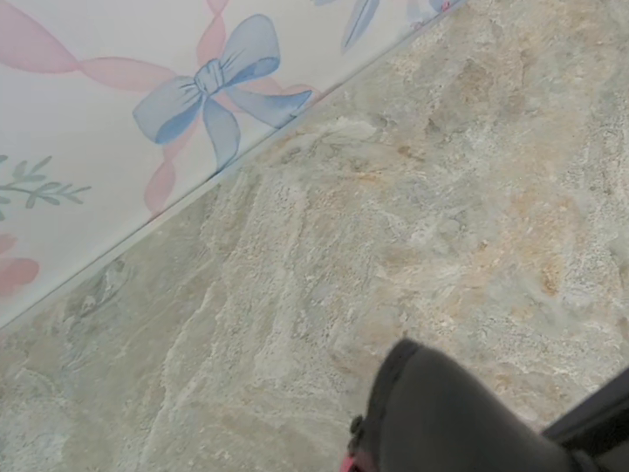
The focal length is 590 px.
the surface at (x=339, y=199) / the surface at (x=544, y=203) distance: 0.182 m
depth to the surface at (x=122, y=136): 0.529 m
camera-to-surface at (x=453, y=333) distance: 0.439 m
